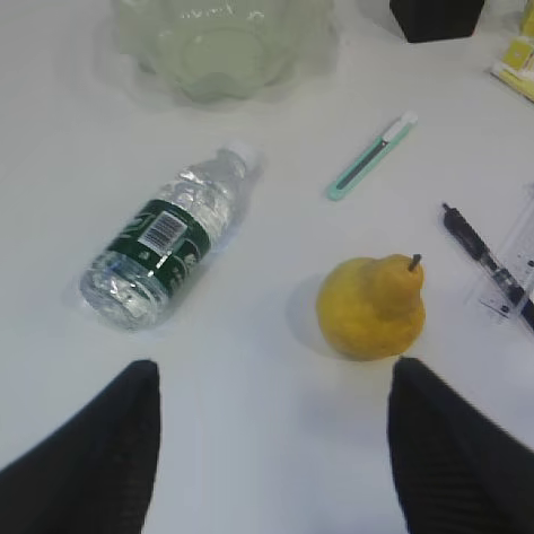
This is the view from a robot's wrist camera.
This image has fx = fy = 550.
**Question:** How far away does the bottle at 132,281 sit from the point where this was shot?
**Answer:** 38 centimeters

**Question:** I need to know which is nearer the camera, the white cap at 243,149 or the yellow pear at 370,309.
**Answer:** the yellow pear

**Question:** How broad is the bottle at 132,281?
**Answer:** 6 centimeters

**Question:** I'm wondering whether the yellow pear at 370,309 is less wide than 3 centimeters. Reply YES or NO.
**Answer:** NO

